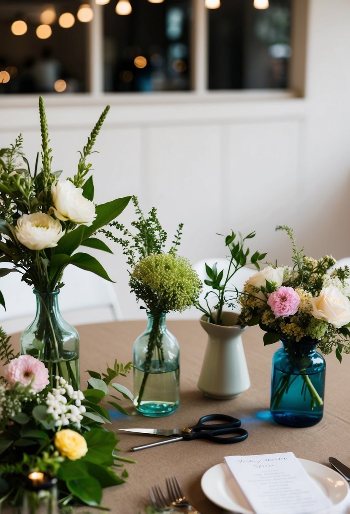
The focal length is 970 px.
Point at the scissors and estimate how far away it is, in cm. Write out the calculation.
Location: (197, 432)
Endpoints: (120, 430), (245, 430)
Size in the image = 245 - 120 = 125 px
Physical size: about 20.4 cm
Depth = focal length * physical size / size in the image = 970 * 20.4 / 125 = 158.3 cm
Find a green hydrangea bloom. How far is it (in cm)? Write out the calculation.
Location: (166, 282)
Endpoints: (131, 274), (200, 292)
Size in the image = sqrt((200 - 131)^2 + (292 - 274)^2) = 71 px
Physical size: about 11.6 cm
Depth = focal length * physical size / size in the image = 970 * 11.6 / 71 = 158.5 cm
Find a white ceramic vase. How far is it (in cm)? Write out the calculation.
Location: (223, 359)
Endpoints: (223, 399), (226, 312)
Size in the image = sqrt((226 - 223)^2 + (399 - 312)^2) = 87 px
Physical size: about 15.2 cm
Depth = focal length * physical size / size in the image = 970 * 15.2 / 87 = 169.5 cm
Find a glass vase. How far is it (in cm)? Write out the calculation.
Location: (156, 370)
Endpoints: (156, 314), (156, 416)
Size in the image = 416 - 314 = 102 px
Physical size: about 17.1 cm
Depth = focal length * physical size / size in the image = 970 * 17.1 / 102 = 162.6 cm
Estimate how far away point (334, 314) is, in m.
1.53
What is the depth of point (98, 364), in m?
1.85
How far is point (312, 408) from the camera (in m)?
1.62
